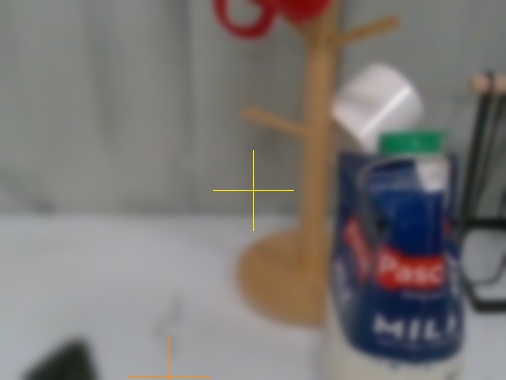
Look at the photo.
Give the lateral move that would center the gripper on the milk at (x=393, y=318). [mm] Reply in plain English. The lateral offset of the milk at (x=393, y=318) from the gripper fingertips is 44 mm to the right.
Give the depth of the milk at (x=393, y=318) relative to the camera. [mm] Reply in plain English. From the look of it, the milk at (x=393, y=318) is 283 mm from the camera.
